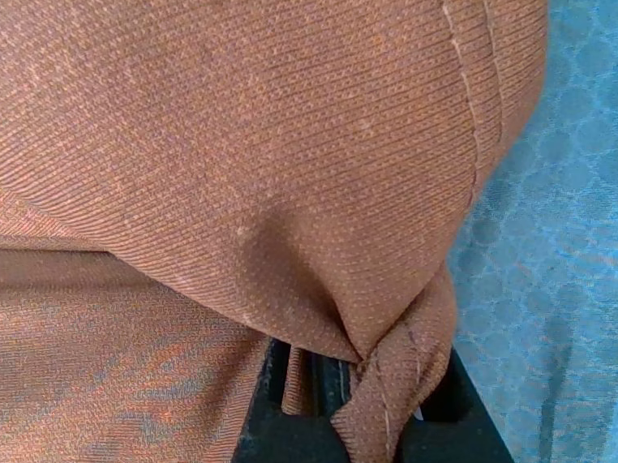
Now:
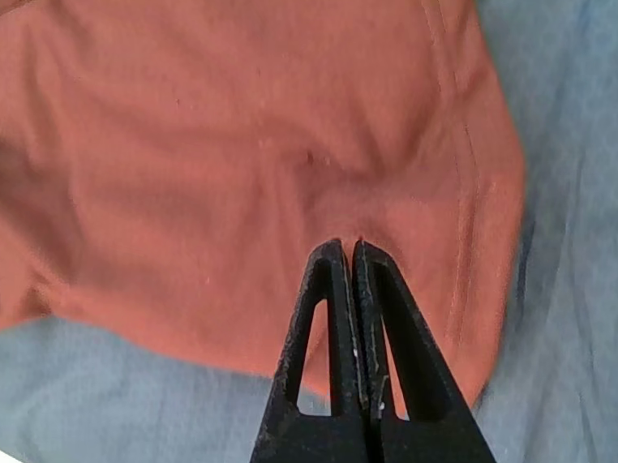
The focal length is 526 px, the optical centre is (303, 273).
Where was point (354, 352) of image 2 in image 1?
on the gripper
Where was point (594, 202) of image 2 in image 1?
out of view
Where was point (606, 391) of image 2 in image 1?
out of view
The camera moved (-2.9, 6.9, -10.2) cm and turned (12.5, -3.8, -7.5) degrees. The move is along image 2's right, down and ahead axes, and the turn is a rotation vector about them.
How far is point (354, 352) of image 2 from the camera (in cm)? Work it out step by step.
Same point in image 1: it moves with the camera, so can't triangulate
Estimated depth ≈ 9.7 cm
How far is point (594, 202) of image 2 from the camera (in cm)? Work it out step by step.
Same point in image 1: out of view, so can't triangulate
Estimated depth ≈ 20.0 cm
